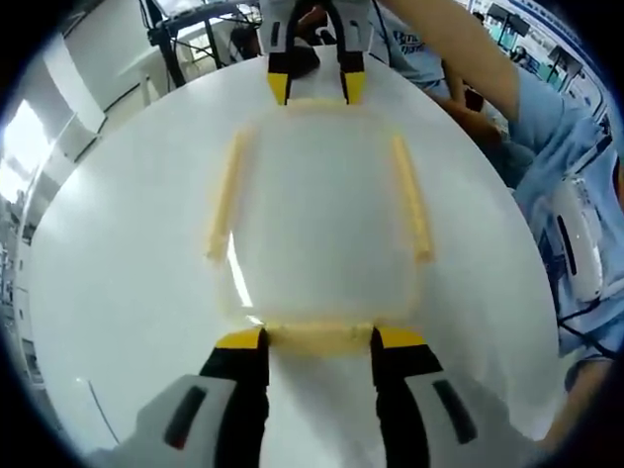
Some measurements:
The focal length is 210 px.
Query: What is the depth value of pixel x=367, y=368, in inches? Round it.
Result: 4 inches.
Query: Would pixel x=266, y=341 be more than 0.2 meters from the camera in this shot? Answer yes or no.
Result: No.
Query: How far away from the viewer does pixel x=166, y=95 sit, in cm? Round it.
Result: 26 centimeters.
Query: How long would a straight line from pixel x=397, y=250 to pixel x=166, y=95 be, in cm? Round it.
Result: 47 centimeters.
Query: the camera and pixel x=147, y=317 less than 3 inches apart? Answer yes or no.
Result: No.
